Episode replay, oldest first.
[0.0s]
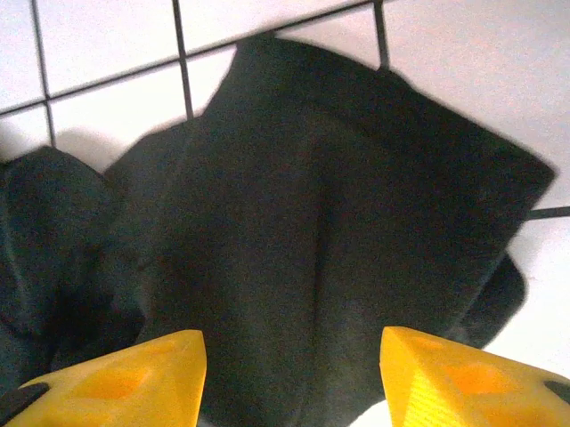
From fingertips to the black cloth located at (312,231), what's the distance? 0.067 meters.
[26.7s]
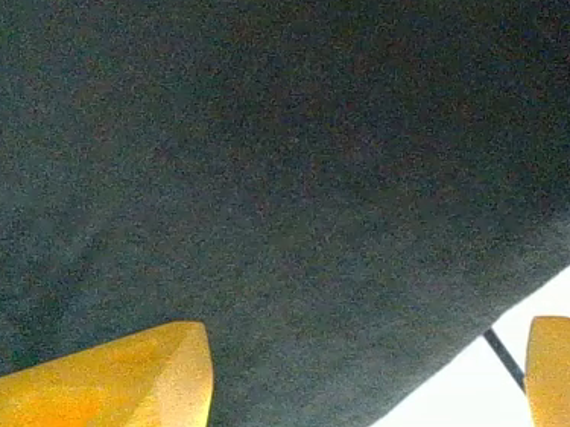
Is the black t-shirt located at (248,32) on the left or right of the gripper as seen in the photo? Left.
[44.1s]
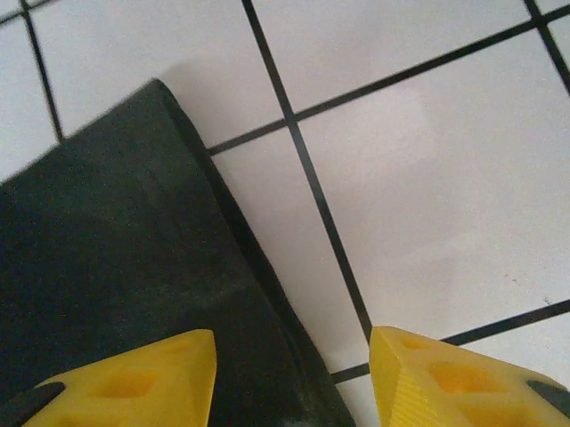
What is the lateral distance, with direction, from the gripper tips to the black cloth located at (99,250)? Left 0.081 meters.
